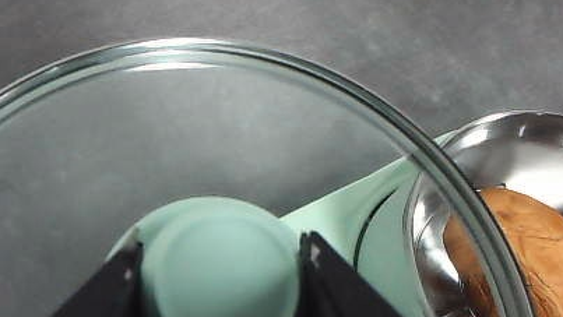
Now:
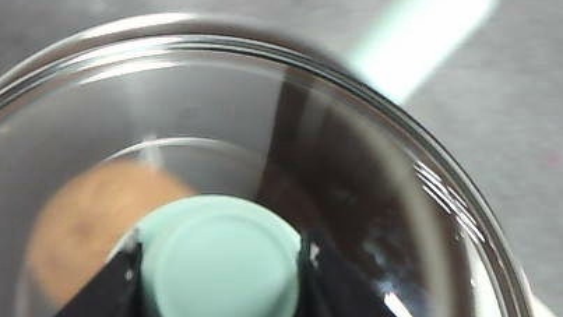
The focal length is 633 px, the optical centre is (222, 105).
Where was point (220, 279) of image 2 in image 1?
moved
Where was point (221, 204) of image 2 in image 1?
moved
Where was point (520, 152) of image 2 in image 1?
out of view
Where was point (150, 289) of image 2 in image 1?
moved
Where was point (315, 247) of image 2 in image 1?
on the gripper
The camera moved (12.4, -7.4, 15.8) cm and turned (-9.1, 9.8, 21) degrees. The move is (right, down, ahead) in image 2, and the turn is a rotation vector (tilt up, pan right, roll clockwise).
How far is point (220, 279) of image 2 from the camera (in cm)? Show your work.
Match in image 1: it moved, so can't triangulate
Depth ≈ 10.6 cm
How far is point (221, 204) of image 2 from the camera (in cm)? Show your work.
Match in image 1: it moved, so can't triangulate
Depth ≈ 11.4 cm
